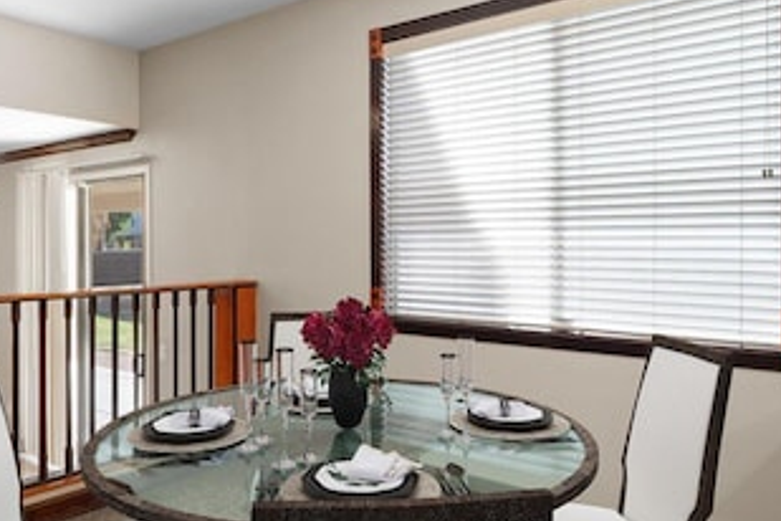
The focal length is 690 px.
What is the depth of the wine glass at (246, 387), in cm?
180.8
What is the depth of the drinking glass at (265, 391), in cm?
182.4
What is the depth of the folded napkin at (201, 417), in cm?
195.6
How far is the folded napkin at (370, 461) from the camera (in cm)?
150.5
